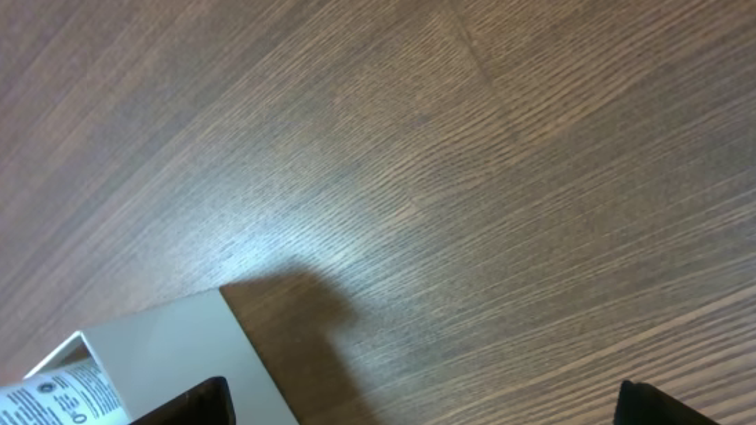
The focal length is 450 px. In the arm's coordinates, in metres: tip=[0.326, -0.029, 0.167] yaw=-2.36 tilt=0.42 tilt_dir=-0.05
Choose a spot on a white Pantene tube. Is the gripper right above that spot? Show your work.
White Pantene tube: at (61, 411)
Going straight down, the gripper lands at: (525, 261)
Gap right in the image ≈ -0.235 m
Gap up in the image ≈ -0.078 m
Image right, in the arm's axes = (cos(yaw), sin(yaw)) = (cos(-2.36), sin(-2.36)) = (-0.710, -0.704)
Image up, in the arm's axes = (-sin(yaw), cos(yaw)) = (0.704, -0.710)
Move = gap right * image right + gap up * image up = -0.235 * (-0.710, -0.704) + (-0.078) * (0.704, -0.710) = (0.112, 0.221) m
Target = tip + move = (0.326, -0.029) + (0.112, 0.221) = (0.438, 0.192) m
Length of the move = sqrt(0.112^2 + 0.221^2) = 0.248 m
Lined up (within 0.02 m)? 0.248 >= 0.02, so no
